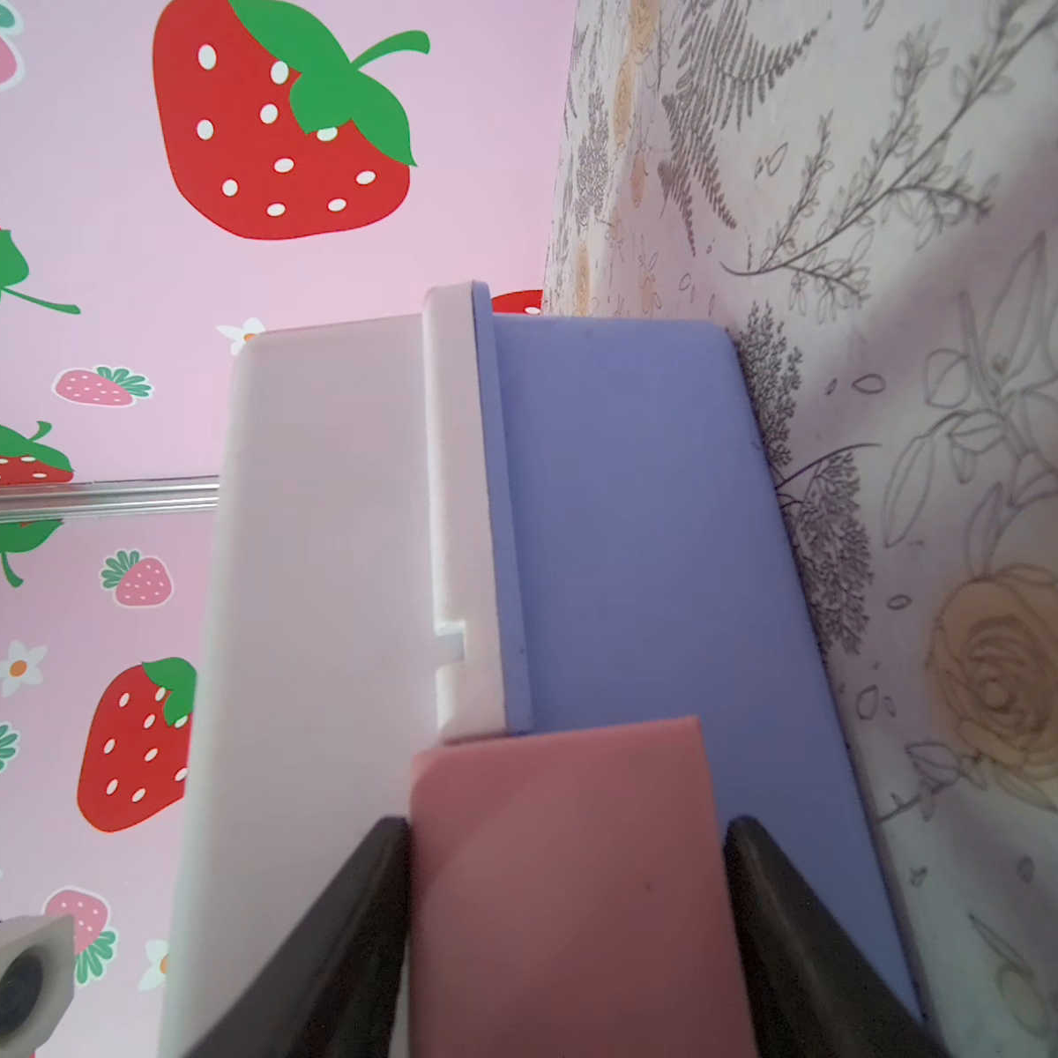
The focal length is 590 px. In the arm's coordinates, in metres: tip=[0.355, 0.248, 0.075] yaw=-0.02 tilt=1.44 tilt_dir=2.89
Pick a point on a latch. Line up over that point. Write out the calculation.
Latch: at (471, 530)
Going straight down, the gripper lands at: (921, 811)
Gap right in the image ≈ -0.035 m
Gap up in the image ≈ 0.041 m
Image right, in the arm's axes = (cos(yaw), sin(yaw)) = (cos(-0.02), sin(-0.02)) = (1.000, -0.020)
Image up, in the arm's axes = (-sin(yaw), cos(yaw)) = (0.020, 1.000)
Move = gap right * image right + gap up * image up = -0.035 * (1.000, -0.020) + 0.041 * (0.020, 1.000) = (-0.034, 0.042) m
Goal = tip + move = (0.355, 0.248) + (-0.034, 0.042) = (0.321, 0.290) m
Length of the move = sqrt((-0.034)^2 + 0.042^2) = 0.054 m
Lined up already (within 0.02 m)? 0.054 >= 0.02, so no
